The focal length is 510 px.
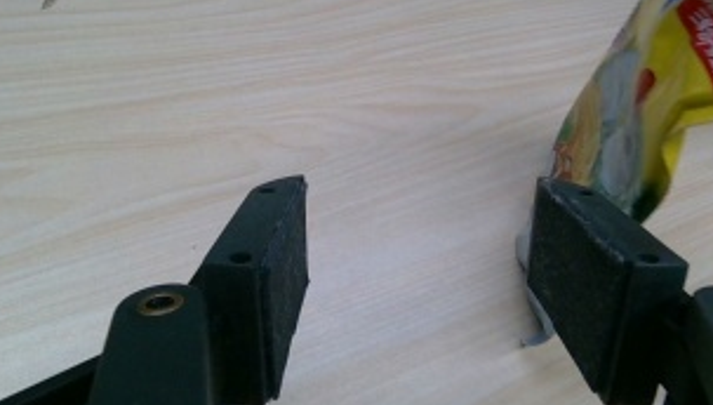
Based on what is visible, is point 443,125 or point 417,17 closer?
point 443,125

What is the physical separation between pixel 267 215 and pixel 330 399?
9.2 cm

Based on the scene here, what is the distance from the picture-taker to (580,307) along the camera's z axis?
0.290 feet

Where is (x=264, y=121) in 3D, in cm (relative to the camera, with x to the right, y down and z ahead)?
(-4.2, -3.8, 24.2)

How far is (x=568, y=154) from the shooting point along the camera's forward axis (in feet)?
0.67

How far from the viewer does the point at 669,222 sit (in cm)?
23.9

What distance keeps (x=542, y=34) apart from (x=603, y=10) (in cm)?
8.2

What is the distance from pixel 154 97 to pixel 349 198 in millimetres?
104

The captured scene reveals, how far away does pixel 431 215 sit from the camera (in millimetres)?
220

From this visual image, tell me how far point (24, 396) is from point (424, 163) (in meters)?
0.19

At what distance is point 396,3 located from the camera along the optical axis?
33.5 cm

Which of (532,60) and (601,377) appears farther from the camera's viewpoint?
(532,60)

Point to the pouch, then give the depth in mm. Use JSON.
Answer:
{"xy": [711, 55], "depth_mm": 110}

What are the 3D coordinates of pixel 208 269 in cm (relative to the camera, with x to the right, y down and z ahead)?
(-2.2, 1.0, 7.7)

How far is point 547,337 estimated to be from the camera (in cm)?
18.7

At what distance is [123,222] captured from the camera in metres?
0.19

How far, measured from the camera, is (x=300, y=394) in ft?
0.53
